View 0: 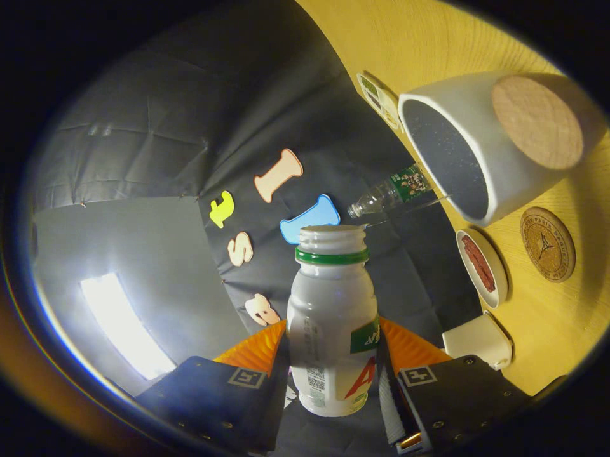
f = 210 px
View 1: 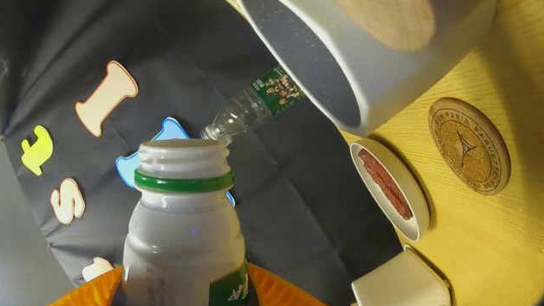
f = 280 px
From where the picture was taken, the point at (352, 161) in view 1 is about 28 in away.
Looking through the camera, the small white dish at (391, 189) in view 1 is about 15 in away.
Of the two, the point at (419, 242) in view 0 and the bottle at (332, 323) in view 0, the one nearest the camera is the bottle at (332, 323) in view 0.
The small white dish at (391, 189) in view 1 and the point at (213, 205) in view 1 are 14 in apart.
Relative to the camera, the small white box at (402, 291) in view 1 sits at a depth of 15 in.
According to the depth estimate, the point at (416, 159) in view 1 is 12 in from the camera.
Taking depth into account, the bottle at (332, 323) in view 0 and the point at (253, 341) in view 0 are 2 in apart.
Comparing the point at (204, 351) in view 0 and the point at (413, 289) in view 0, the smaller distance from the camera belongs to the point at (413, 289) in view 0.
